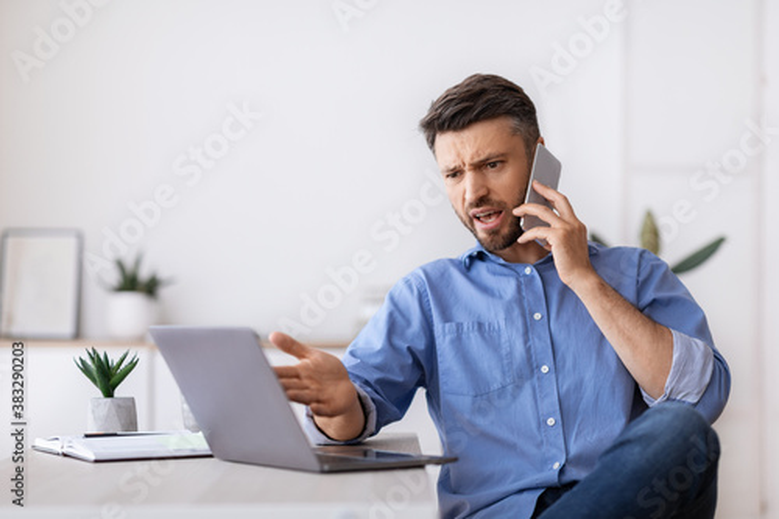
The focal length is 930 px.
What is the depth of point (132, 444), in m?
1.41
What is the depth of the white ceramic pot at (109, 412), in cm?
166.7
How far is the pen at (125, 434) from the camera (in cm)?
152.0
